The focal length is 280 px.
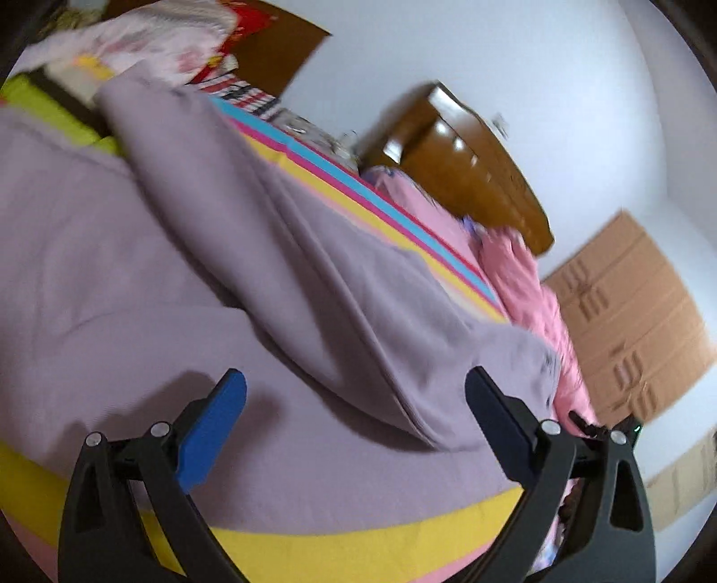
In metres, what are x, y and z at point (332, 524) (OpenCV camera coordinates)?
(-0.012, 0.117, 0.105)

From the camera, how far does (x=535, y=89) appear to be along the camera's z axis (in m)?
1.131

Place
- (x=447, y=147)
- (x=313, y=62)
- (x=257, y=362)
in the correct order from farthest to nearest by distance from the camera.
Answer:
(x=447, y=147) > (x=313, y=62) > (x=257, y=362)

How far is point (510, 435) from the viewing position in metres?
0.067

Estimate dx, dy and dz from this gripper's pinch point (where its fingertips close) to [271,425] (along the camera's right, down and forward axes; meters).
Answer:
(-0.042, 0.031, -0.006)

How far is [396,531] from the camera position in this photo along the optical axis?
4.76 inches

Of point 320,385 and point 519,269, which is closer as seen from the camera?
point 320,385

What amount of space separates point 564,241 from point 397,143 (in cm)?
204.9

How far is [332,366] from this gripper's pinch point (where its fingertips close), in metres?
0.034

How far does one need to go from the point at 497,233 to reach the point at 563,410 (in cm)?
100.0

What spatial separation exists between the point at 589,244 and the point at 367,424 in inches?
126.56

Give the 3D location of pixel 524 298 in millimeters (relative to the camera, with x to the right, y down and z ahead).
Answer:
(770, 14, 1108)

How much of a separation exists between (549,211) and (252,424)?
259.8 cm

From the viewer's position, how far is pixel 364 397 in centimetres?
16.2

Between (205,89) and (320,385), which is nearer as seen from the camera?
(320,385)

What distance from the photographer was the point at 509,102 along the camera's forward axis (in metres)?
1.236

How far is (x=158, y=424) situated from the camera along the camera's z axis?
6.0 cm

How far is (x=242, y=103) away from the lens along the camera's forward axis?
857 mm

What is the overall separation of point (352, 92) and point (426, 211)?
797 mm

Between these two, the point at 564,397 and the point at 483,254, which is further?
the point at 483,254

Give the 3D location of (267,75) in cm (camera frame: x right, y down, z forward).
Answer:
(-45.6, -113.0, 103.5)

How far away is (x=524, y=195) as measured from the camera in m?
1.684

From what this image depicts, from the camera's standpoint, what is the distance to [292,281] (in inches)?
6.72

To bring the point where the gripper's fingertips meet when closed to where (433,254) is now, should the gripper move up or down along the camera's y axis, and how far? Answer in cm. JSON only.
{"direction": "up", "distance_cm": 11.1}

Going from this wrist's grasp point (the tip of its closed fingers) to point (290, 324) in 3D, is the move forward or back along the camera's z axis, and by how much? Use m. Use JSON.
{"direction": "forward", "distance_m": 0.028}

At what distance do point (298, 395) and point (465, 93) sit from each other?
1773mm

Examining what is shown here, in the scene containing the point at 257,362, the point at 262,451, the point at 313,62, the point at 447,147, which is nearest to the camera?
the point at 262,451
